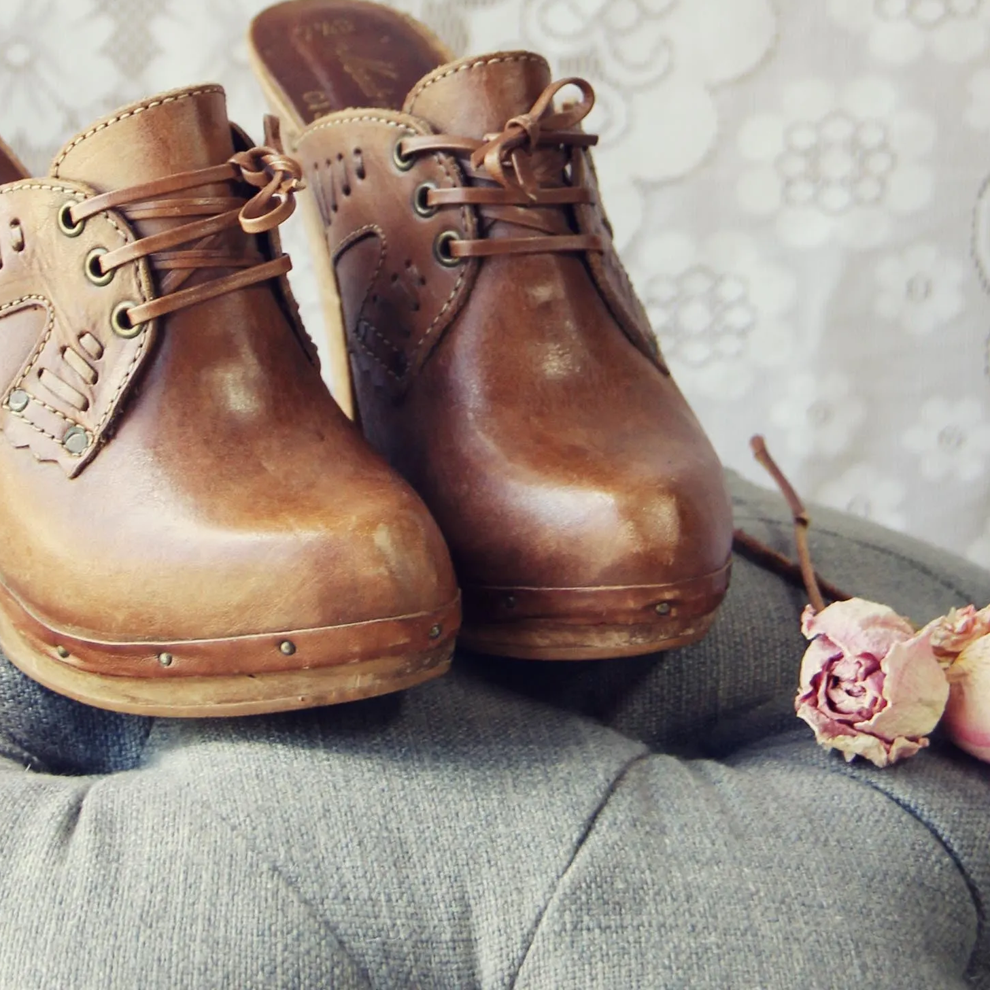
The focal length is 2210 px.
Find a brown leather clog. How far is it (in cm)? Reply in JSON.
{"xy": [116, 401], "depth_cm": 46.9}
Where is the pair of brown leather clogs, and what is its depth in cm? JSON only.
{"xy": [217, 389], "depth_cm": 47.1}
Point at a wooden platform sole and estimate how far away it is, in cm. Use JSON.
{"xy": [224, 685], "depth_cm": 44.4}
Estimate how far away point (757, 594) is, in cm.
53.2
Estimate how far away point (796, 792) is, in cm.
45.2
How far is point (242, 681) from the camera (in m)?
0.443
